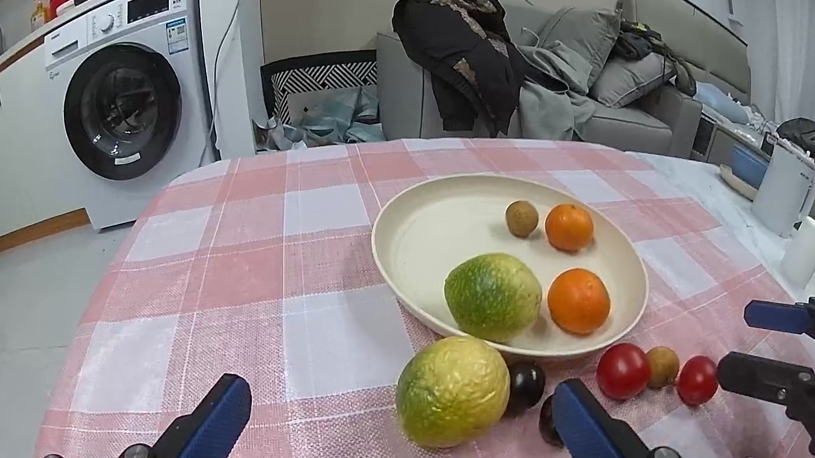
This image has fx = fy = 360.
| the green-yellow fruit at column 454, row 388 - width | 4.8 centimeters. |
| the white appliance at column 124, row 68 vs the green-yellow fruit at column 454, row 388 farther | The white appliance. |
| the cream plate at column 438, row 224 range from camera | 27.9 centimeters. |
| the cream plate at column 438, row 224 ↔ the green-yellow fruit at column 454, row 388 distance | 17.0 centimeters. |
